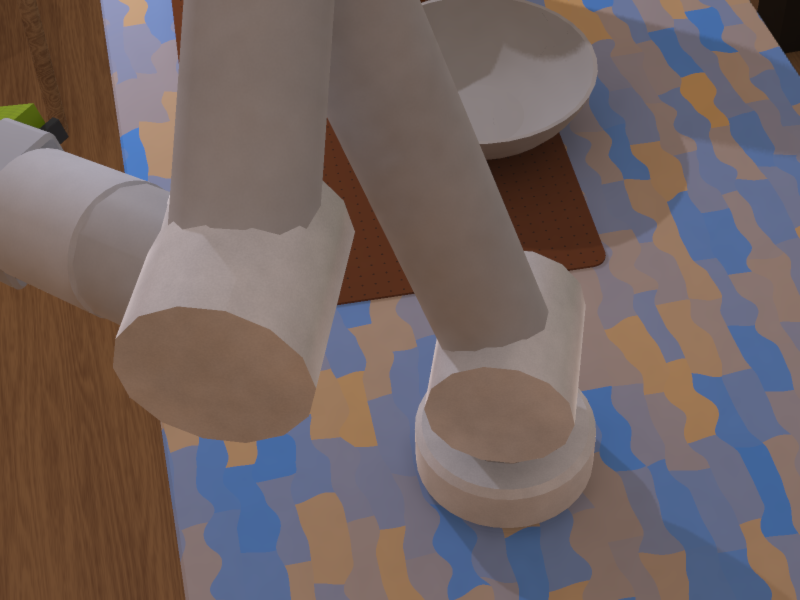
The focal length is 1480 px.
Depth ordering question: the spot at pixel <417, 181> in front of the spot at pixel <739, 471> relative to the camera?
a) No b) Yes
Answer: b
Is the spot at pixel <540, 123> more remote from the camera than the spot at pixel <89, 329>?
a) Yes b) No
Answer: b
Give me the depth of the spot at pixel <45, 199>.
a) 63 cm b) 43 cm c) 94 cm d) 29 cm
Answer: a
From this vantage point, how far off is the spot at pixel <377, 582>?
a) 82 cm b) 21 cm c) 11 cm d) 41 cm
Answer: a
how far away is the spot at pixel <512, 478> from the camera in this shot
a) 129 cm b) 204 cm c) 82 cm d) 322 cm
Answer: c
